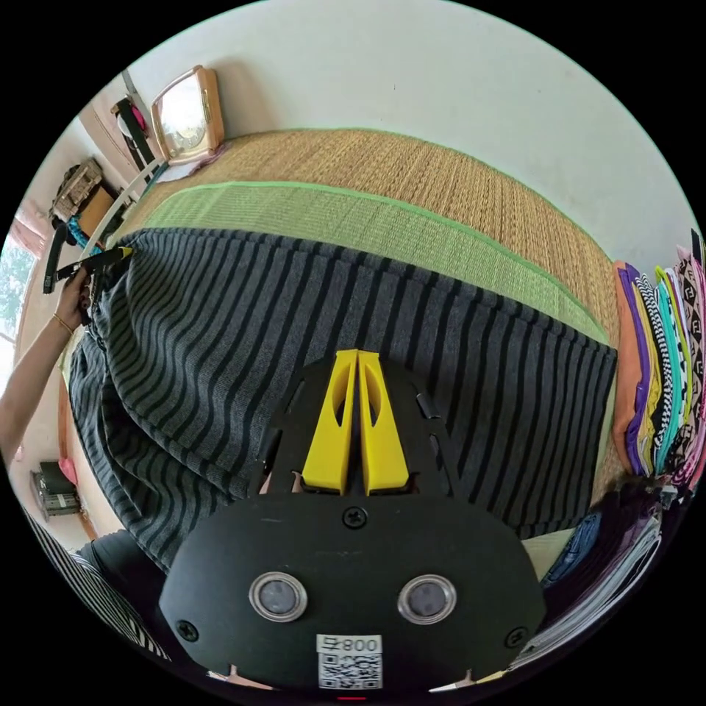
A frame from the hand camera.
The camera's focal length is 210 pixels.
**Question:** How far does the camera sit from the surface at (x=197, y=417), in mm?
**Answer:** The depth is 176 millimeters.

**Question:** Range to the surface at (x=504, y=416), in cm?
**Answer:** Looks like 16.9 centimeters.

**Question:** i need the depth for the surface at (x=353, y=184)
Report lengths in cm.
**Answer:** That's 23.8 centimeters.

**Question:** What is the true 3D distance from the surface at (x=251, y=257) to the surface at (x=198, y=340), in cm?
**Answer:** About 11.3 centimeters.

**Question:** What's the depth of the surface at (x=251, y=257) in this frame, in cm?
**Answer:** 20.8 centimeters, roughly.

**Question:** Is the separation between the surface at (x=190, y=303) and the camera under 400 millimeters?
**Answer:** Yes

